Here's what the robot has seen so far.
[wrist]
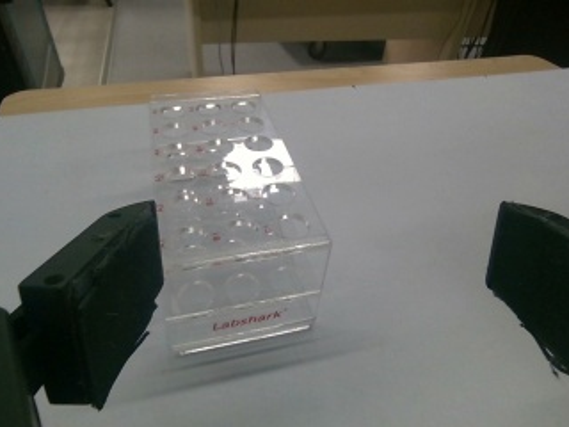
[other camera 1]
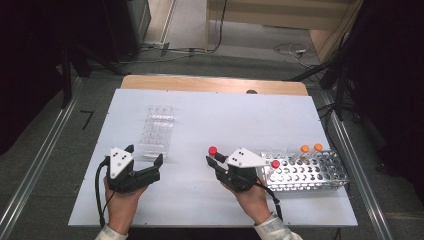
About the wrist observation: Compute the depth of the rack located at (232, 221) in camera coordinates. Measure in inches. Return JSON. {"result_in": 7.3}
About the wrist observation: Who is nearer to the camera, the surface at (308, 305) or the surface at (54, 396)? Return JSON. {"result": "surface at (54, 396)"}
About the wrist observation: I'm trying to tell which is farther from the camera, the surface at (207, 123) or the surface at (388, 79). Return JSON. {"result": "surface at (388, 79)"}
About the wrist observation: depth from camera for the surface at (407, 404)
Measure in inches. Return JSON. {"result_in": 7.7}
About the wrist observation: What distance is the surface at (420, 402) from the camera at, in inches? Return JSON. {"result_in": 7.7}
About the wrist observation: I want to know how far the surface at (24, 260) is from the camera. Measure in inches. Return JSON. {"result_in": 9.7}
